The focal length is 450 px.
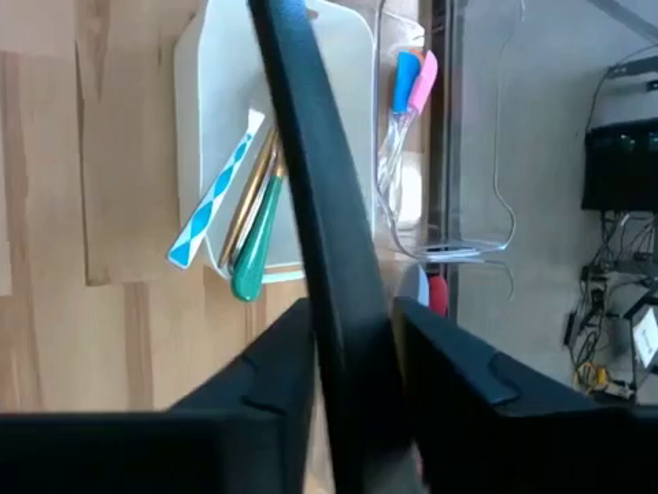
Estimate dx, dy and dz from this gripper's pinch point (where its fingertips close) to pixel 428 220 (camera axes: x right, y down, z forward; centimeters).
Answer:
(10.6, -4.8, 40.9)

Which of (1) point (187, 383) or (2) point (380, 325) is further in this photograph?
(1) point (187, 383)

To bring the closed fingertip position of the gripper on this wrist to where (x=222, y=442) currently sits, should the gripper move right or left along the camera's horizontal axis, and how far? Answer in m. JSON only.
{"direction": "left", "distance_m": 0.017}

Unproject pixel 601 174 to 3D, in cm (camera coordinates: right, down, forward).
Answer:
(155.0, -41.0, 254.6)

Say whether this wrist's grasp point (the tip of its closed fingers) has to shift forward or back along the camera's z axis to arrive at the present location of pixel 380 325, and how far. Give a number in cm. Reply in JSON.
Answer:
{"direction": "back", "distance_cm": 2.5}

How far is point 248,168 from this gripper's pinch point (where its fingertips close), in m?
0.238

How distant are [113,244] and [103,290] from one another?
3.3 centimetres

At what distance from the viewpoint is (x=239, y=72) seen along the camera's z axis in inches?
14.30

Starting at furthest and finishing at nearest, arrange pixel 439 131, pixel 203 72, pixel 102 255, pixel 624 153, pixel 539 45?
pixel 624 153 → pixel 539 45 → pixel 439 131 → pixel 203 72 → pixel 102 255

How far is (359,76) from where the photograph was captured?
35.7 centimetres

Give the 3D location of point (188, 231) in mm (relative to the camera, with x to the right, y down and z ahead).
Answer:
(-88, -10, 277)

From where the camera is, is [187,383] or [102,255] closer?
[102,255]

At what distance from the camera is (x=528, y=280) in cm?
233.2

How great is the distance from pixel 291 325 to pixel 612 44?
3335 millimetres

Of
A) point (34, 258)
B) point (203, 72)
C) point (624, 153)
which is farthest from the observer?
point (624, 153)

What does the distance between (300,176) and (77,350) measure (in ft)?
0.990

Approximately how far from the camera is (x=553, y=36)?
2.297 metres

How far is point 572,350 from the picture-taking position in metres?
2.648

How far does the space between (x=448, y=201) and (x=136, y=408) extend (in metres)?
0.381

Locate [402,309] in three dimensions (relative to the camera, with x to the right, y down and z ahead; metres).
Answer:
(0.016, 0.014, 0.099)

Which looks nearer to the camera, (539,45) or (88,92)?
(88,92)

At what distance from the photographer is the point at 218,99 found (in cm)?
35.5

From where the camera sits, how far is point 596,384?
112.22 inches

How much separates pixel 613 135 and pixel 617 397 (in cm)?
164.7

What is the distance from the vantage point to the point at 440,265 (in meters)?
0.523

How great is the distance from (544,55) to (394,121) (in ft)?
7.294

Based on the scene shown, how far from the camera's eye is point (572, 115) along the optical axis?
8.088ft
